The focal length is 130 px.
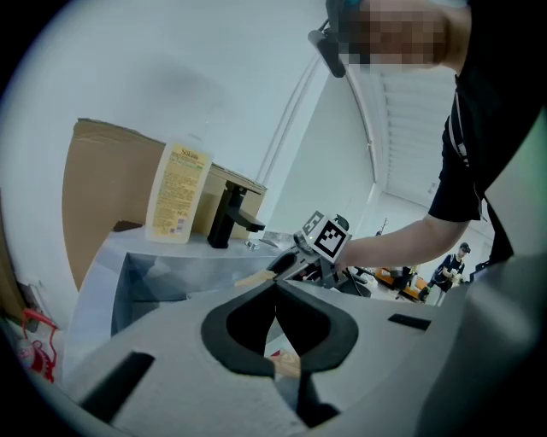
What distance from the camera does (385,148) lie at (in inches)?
75.72

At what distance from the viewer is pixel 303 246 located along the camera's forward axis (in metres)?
0.260

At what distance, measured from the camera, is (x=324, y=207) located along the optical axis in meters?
1.348

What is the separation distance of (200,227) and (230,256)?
0.458 ft

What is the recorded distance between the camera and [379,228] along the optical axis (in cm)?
326.4

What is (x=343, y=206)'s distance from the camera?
175.0 centimetres

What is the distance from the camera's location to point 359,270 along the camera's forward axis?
118.5 centimetres

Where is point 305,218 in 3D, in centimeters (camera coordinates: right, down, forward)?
(30.0, 2.6, 118.1)

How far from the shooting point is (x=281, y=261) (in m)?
0.293

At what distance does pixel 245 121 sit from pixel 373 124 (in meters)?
2.262

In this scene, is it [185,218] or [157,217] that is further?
[185,218]

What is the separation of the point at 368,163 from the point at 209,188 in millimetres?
2814

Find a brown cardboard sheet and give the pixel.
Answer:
(102,188)

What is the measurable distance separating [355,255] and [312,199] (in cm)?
94.8

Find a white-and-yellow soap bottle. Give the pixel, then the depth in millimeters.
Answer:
(177, 192), 210 millimeters

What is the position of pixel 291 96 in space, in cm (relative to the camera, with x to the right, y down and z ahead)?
(7.8, -50.4, 42.5)

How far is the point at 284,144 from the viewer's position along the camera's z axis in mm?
469

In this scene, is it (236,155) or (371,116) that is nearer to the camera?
(236,155)
